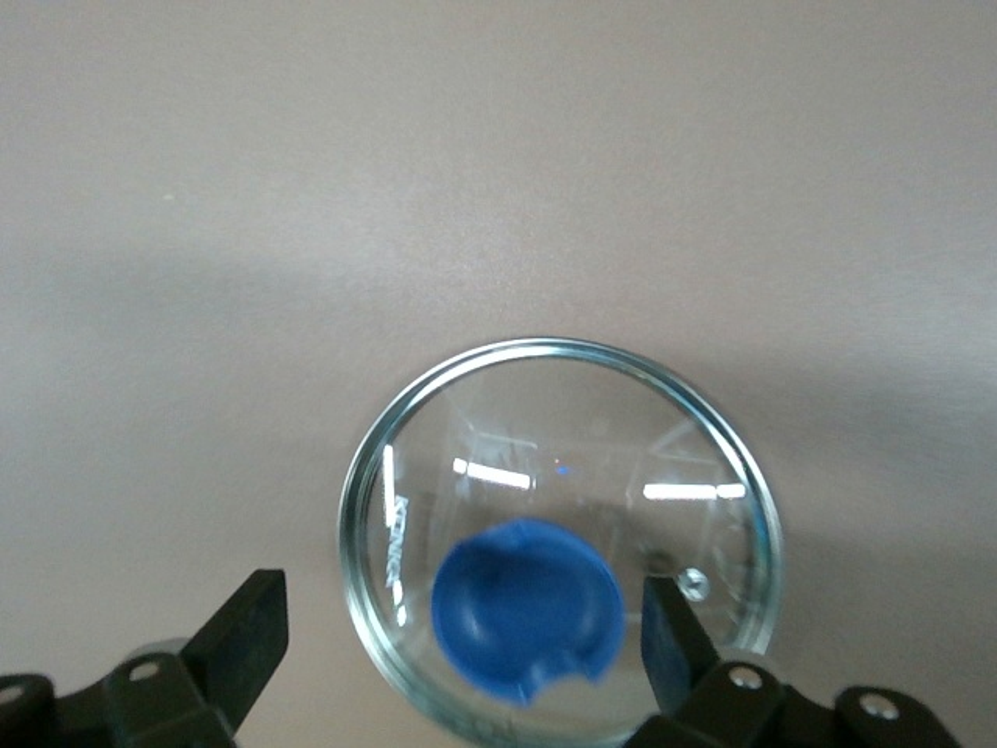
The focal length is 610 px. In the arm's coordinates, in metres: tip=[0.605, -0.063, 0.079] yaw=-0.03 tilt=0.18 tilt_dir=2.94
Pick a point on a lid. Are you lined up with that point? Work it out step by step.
Lid: at (541, 474)
Going straight down, the gripper lands at: (489, 566)
Error right in the picture ≈ 0.011 m
Error up in the picture ≈ 0.019 m
Picture right, in the arm's axes = (cos(yaw), sin(yaw)) = (cos(-0.03), sin(-0.03)) = (1.000, -0.030)
Picture up, in the arm's axes = (-sin(yaw), cos(yaw)) = (0.030, 1.000)
Move = error right · picture right + error up · picture up = 0.011 · (1.000, -0.030) + 0.019 · (0.030, 1.000) = (0.012, 0.019) m
New position = tip + move = (0.605, -0.063) + (0.012, 0.019) = (0.617, -0.044) m
Distance to move = √(0.012² + 0.019²) = 0.022 m
Lined up (within 0.02 m)? 0.022 ≥ 0.02, so no
